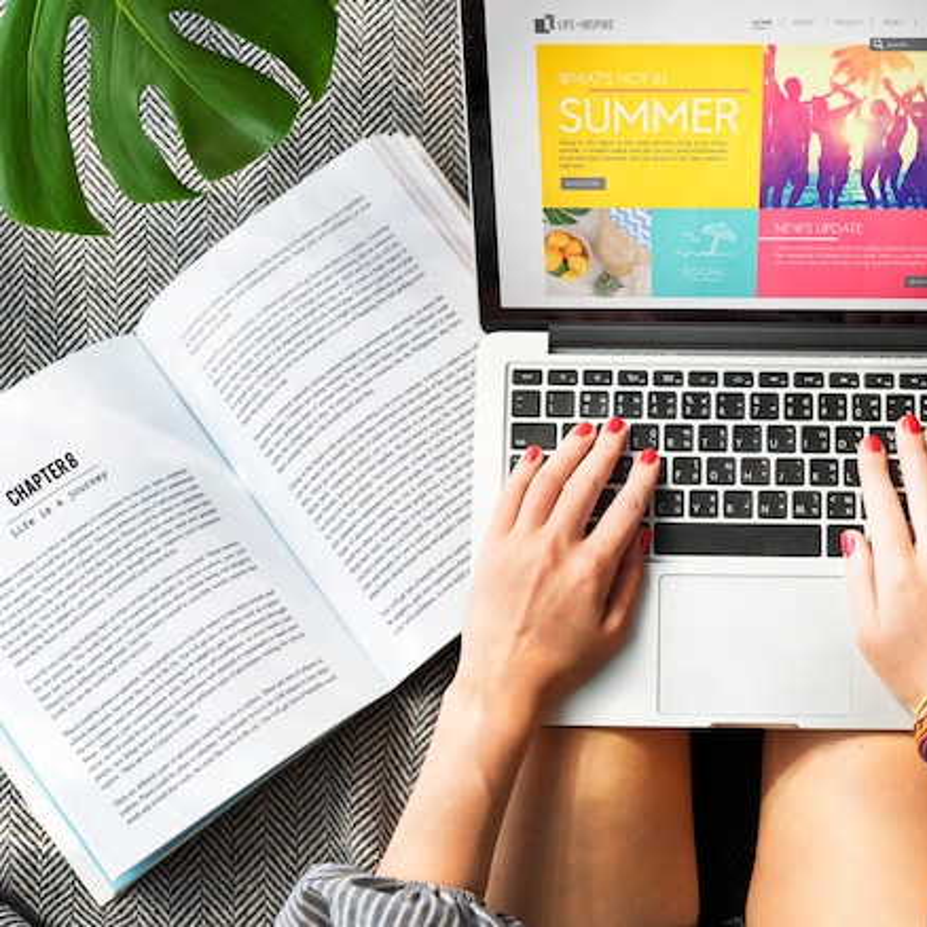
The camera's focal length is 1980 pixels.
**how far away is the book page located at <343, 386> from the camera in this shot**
1.147 meters

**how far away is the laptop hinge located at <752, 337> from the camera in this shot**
1.097 meters

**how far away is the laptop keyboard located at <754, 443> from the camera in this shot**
1.089 meters

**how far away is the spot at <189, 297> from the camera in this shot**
1.153 meters

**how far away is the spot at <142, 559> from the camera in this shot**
1.127 meters

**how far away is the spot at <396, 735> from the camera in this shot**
1.155 meters

